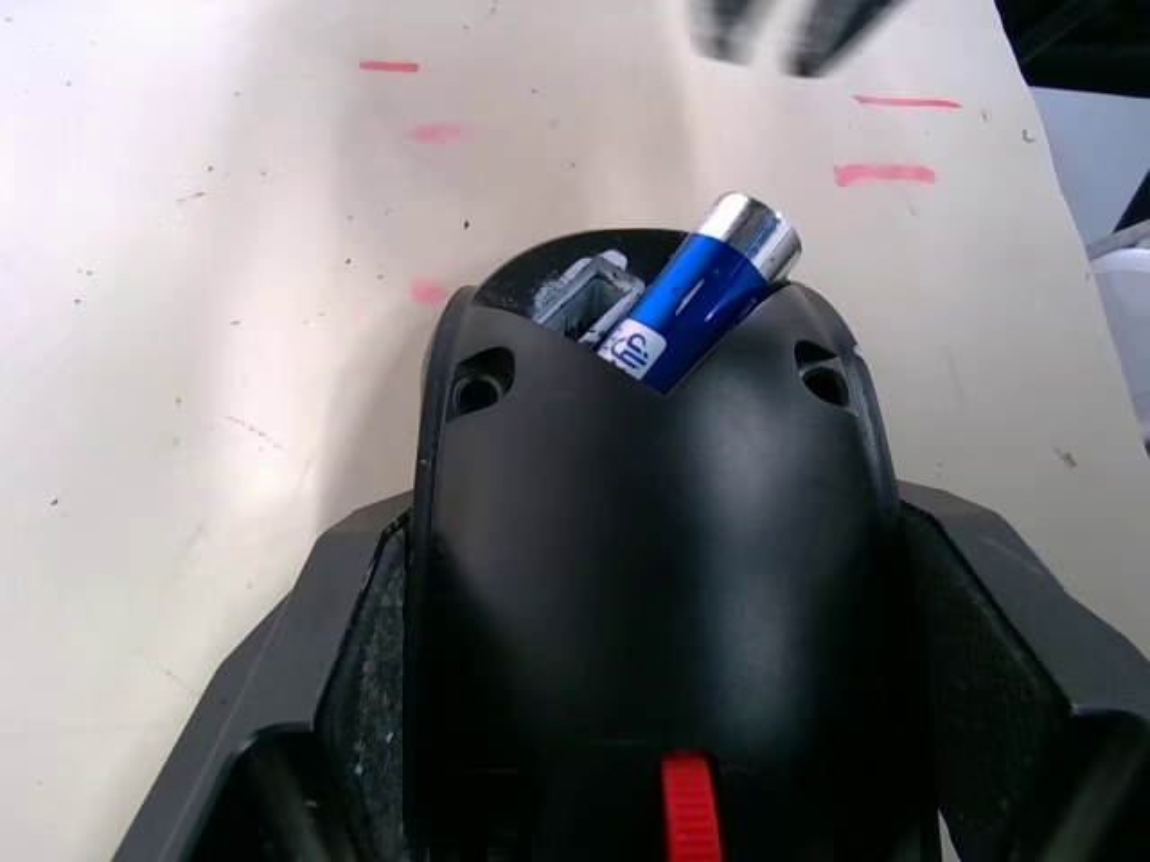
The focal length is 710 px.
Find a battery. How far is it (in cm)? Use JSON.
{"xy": [705, 286], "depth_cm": 9.0}
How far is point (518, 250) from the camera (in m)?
0.12
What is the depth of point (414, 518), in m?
0.08
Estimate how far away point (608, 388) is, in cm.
8.6
